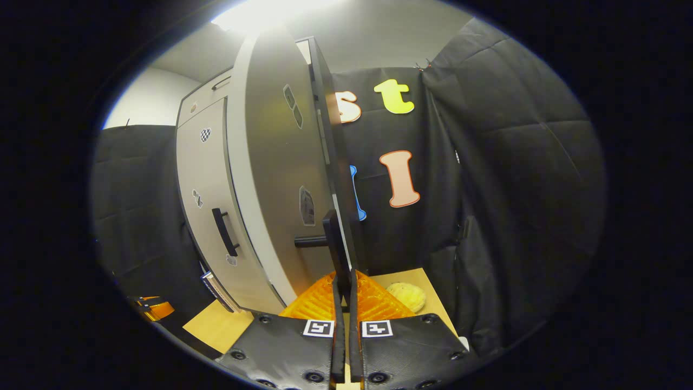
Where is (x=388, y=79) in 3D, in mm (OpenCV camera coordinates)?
(221, -743, 725)

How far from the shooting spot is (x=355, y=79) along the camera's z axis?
73.7 centimetres

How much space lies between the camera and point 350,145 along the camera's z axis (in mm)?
771

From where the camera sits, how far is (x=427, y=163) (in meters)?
0.77

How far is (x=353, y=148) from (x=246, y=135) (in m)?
0.74

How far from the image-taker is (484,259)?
58.7cm

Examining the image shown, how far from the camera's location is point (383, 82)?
73.0 cm

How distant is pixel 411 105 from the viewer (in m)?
0.73

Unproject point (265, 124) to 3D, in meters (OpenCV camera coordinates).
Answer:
(-0.056, -0.056, 0.097)

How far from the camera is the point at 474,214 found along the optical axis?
2.178 ft

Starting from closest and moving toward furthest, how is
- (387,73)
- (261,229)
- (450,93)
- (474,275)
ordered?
(261,229), (450,93), (474,275), (387,73)

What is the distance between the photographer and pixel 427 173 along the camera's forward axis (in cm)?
77.5

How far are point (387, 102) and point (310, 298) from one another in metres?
0.93

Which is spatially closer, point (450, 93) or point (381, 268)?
point (450, 93)

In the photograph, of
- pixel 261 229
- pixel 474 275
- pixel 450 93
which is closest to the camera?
pixel 261 229

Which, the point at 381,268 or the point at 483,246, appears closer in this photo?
the point at 483,246

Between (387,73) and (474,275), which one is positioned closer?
(474,275)

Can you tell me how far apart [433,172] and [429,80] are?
0.59 meters

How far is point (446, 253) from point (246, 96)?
100.1 centimetres

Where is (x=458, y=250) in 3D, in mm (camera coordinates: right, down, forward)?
(569, 301, 736)

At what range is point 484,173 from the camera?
1.749ft

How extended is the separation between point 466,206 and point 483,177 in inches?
8.17

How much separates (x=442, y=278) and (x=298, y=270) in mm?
990
